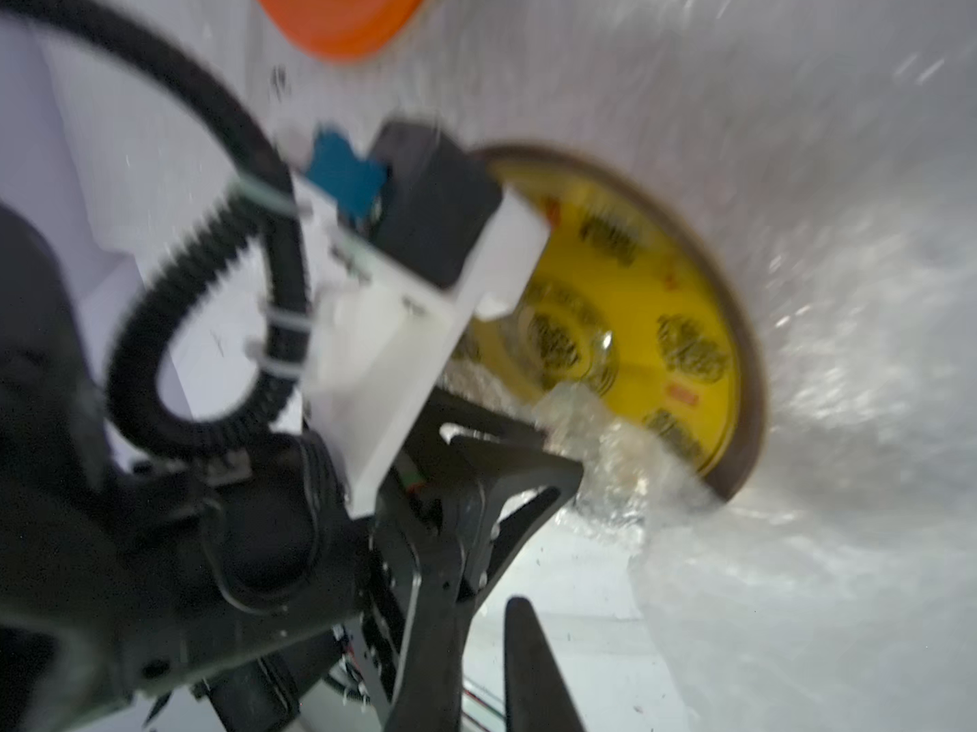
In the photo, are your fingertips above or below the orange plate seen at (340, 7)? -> below
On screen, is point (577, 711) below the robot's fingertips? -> yes
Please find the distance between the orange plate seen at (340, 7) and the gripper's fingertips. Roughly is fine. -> 0.22 meters
